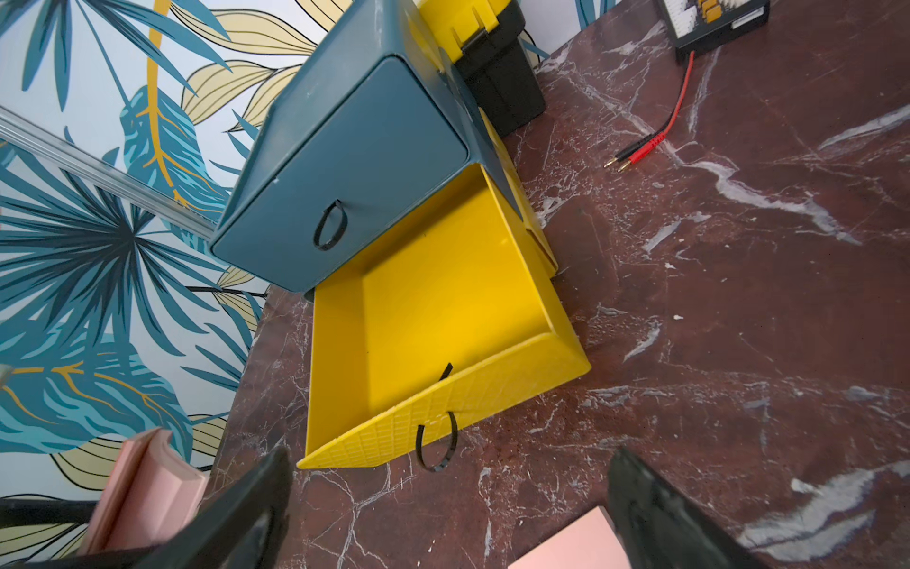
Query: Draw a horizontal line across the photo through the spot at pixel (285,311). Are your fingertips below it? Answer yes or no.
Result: Yes.
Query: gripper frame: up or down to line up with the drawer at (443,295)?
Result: Down.
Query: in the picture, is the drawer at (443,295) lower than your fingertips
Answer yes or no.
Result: No.
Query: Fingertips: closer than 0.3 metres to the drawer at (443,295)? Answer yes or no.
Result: Yes.
